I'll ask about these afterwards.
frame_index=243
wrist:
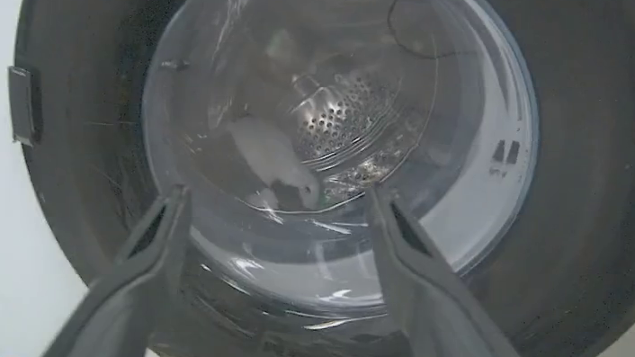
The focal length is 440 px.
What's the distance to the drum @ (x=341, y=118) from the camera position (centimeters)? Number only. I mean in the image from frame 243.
43

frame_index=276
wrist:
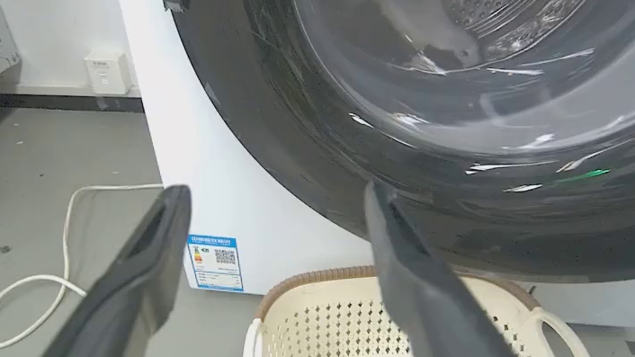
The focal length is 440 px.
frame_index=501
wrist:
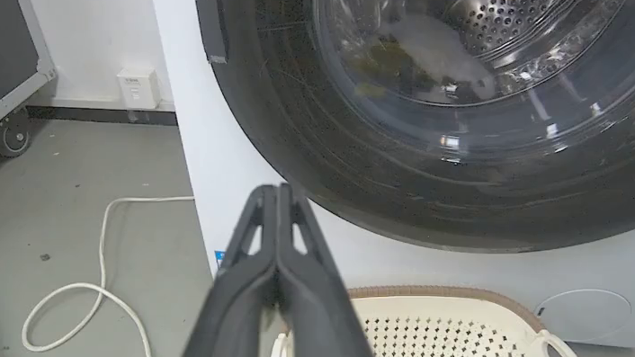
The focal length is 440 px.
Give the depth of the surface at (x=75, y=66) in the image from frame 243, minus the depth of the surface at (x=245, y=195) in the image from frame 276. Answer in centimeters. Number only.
-18

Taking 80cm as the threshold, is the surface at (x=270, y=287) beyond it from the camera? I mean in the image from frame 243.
No

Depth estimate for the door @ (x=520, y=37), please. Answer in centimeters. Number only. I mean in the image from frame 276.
41

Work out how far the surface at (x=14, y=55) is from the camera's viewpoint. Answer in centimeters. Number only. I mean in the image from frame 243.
31

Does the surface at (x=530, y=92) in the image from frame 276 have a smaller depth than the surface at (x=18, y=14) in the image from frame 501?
Yes

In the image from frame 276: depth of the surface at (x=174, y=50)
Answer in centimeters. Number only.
40

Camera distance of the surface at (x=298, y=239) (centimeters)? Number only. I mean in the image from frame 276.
54

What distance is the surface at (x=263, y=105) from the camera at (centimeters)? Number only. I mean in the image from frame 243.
42

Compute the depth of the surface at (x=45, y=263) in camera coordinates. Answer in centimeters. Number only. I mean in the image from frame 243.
42

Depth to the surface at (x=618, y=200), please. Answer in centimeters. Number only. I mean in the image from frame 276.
40

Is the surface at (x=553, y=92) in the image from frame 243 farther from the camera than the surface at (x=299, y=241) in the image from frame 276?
No

